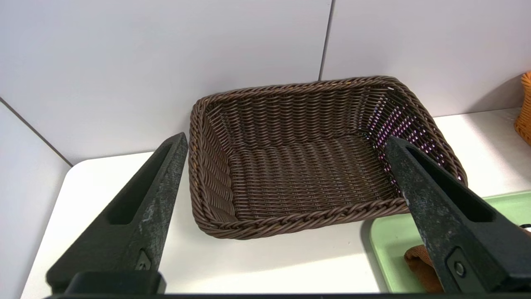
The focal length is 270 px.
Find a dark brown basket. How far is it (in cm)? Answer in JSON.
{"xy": [290, 173], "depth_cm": 39.2}
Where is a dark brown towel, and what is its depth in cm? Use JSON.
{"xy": [415, 256], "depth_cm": 30.3}
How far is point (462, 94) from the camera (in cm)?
43.7
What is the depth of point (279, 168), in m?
0.398
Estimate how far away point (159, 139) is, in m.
0.419
